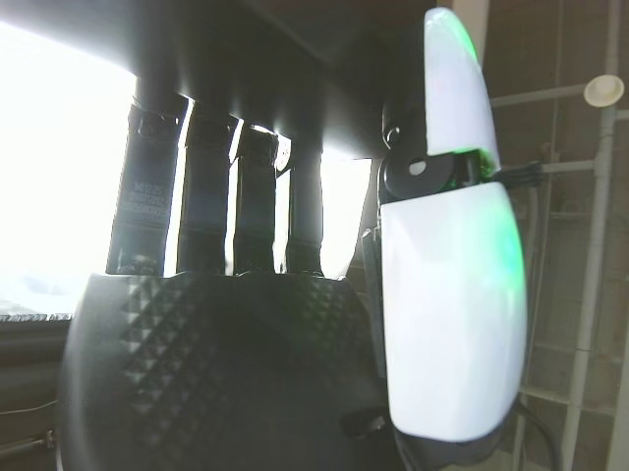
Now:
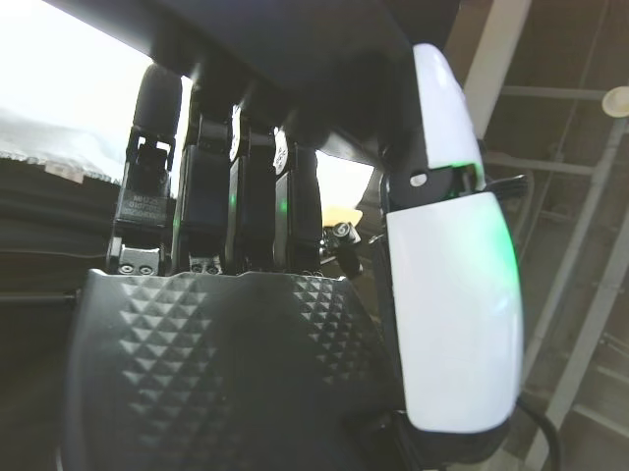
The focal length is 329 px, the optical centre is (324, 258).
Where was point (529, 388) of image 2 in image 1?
[587, 405]
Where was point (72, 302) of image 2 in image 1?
[45, 448]
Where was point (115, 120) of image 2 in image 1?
[43, 254]
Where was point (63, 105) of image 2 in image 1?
out of view
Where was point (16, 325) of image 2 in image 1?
out of view
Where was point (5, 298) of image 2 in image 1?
out of view
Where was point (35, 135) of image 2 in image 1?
out of view
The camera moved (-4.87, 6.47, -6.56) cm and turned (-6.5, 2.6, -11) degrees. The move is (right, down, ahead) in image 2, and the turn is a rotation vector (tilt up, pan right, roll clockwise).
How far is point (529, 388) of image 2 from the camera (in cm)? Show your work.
Same point in image 1: (587, 405)
Lens distortion: too large to triangulate
Estimated depth ≈ 207.2 cm
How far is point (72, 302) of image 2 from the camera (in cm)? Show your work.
Same point in image 1: (45, 448)
Lens distortion: too large to triangulate
Estimated depth ≈ 50.8 cm
